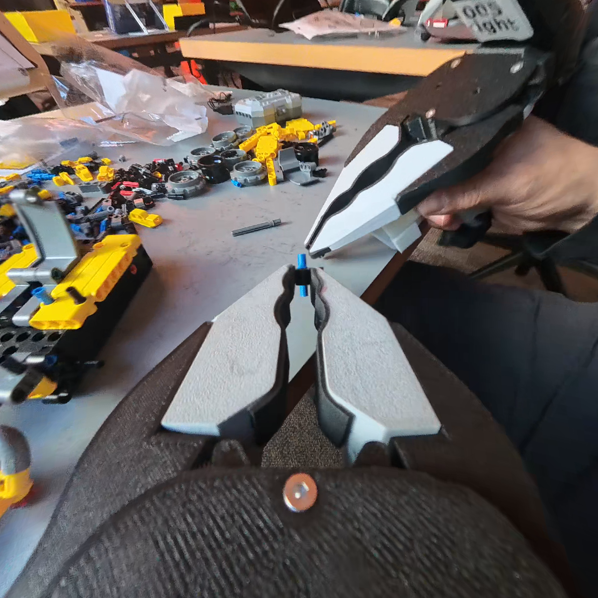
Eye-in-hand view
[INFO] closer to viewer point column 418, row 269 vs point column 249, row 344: point column 249, row 344
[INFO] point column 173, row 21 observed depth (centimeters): 169.1
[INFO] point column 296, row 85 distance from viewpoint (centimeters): 60.8
